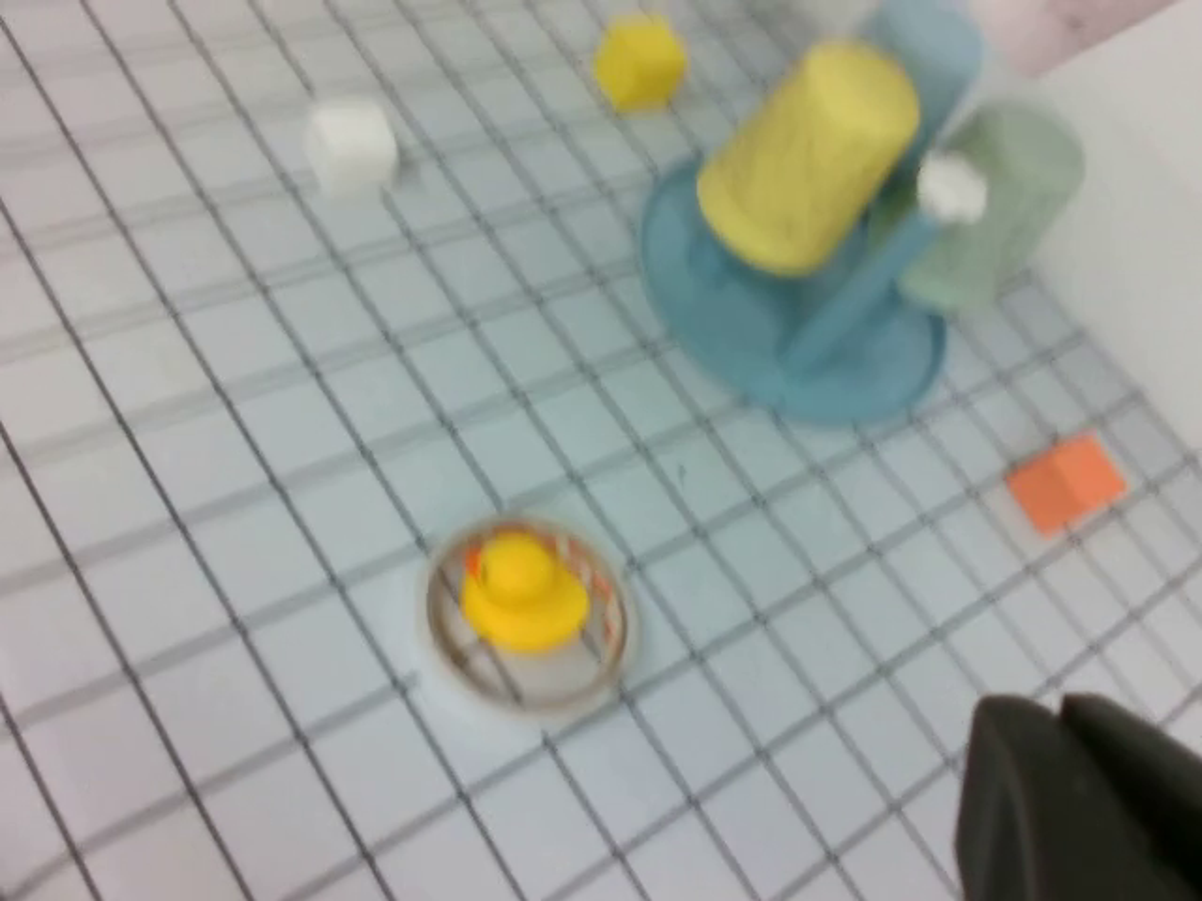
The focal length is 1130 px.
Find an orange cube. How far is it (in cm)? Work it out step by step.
Location: (1071, 479)
Endpoints: (1024, 509), (1109, 458)
Size in pixels = √((1109 − 1024)² + (509 − 458)²) = 99 px
Real size ≈ 5.0 cm
Distance = focal length × real size ÷ size in pixels = 1130 × 5.0 ÷ 99 = 57.1 cm
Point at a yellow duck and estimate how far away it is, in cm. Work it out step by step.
Location: (523, 601)
Endpoints: (473, 552), (565, 643)
Size in pixels = √((565 − 473)² + (643 − 552)²) = 129 px
Real size ≈ 5.1 cm
Distance = focal length × real size ÷ size in pixels = 1130 × 5.1 ÷ 129 = 44.7 cm
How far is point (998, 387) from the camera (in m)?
0.648
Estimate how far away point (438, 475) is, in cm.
48.6
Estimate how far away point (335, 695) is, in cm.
42.4
